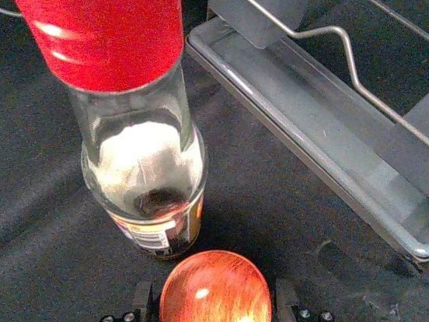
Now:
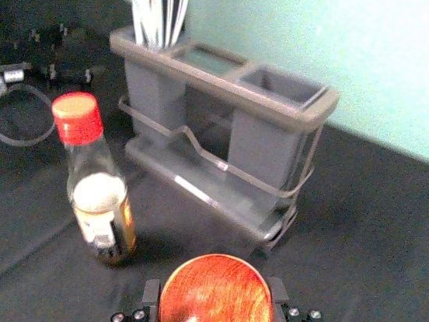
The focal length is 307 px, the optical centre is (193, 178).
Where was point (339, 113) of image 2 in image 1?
out of view
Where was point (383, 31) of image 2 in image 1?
out of view
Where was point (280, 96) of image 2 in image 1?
out of view
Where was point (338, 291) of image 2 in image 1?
out of view
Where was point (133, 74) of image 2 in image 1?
out of view
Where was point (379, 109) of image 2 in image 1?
out of view
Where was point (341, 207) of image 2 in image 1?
out of view
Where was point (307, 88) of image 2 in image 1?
out of view
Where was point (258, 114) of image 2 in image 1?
out of view
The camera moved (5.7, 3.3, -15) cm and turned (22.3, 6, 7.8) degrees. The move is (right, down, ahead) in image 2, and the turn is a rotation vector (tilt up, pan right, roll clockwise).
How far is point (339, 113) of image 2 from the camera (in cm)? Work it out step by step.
In image 1: out of view, so can't triangulate
Depth by eye: about 78.6 cm
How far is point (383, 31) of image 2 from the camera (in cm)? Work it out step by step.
In image 1: out of view, so can't triangulate
Depth by eye: about 63.4 cm
